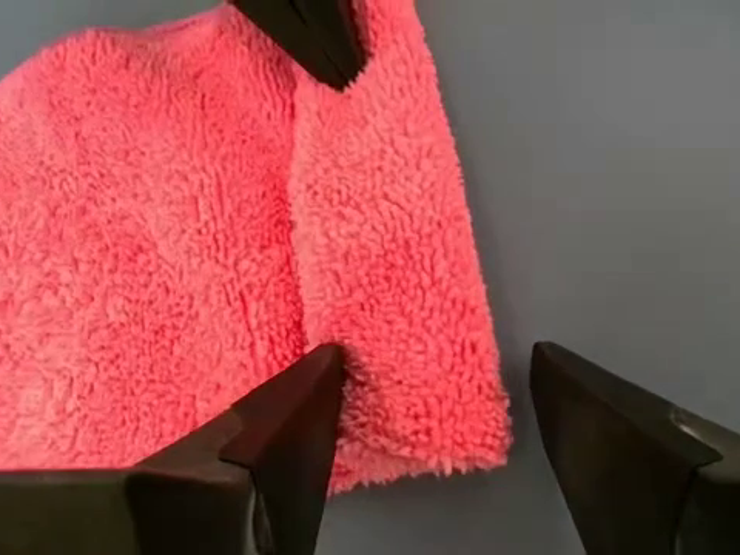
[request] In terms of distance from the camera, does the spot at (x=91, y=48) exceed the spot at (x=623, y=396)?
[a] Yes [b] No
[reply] a
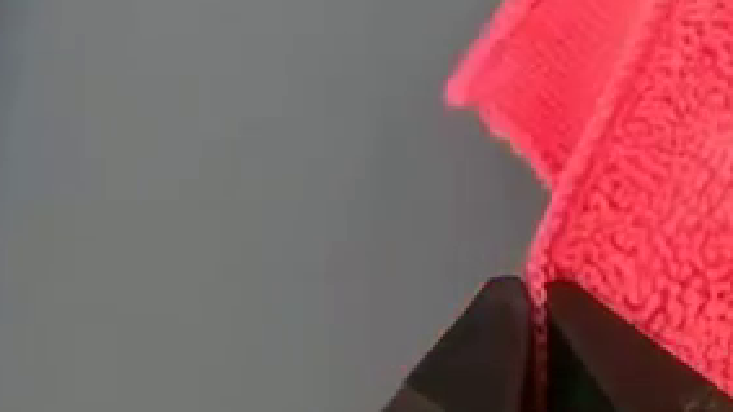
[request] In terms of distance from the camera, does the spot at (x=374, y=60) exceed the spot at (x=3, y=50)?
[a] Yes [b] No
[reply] b
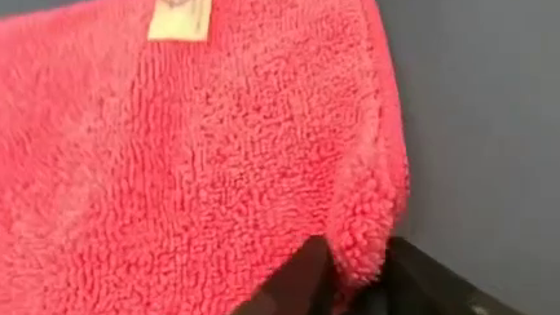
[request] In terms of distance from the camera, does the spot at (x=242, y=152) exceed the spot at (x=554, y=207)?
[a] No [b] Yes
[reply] b
